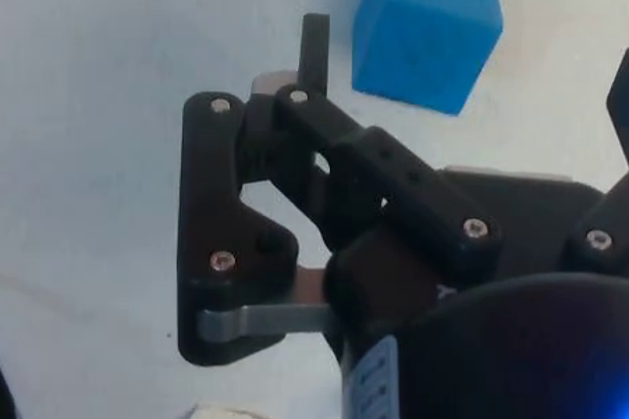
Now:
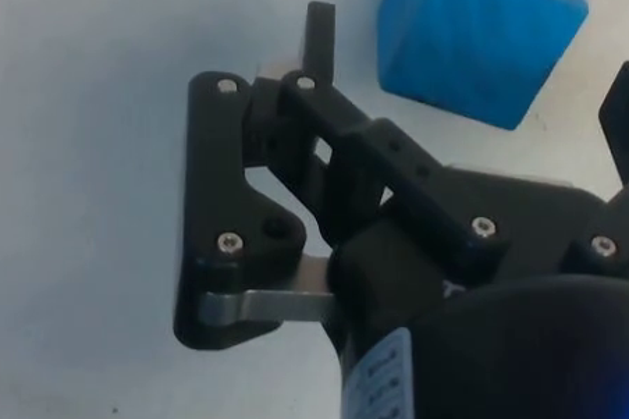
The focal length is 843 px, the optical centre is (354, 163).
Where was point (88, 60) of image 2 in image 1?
[131, 65]
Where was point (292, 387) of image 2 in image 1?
hidden
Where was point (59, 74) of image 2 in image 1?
[109, 76]
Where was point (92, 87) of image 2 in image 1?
[135, 85]
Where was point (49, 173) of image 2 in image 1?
[106, 150]
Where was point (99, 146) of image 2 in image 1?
[143, 129]
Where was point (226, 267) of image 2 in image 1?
moved
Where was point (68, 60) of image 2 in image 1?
[116, 66]
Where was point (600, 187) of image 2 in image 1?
[547, 149]
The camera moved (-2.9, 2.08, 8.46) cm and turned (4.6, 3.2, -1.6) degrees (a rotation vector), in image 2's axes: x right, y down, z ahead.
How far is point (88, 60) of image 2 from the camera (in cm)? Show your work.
Match in image 1: (131, 65)
Lens distortion: small
Without the rotation = (131, 65) rotated by (-4.6, -3.2, 1.6) degrees = (83, 125)
Parallax in y = 125 − 60 = 65 px
Pixels from centre = 125 − 163 = -38 px
Depth = (focal length × move down − pixels from centre × move ahead) / parallax = (843 × 2.08 − (-38) × 8.46) / 65 = (1753.44 − (-321.48)) / 65 = 2074.92 / 65 = 31.9 cm
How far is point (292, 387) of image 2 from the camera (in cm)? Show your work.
Match in image 1: hidden, so can't triangulate
Depth ≈ 44.5 cm
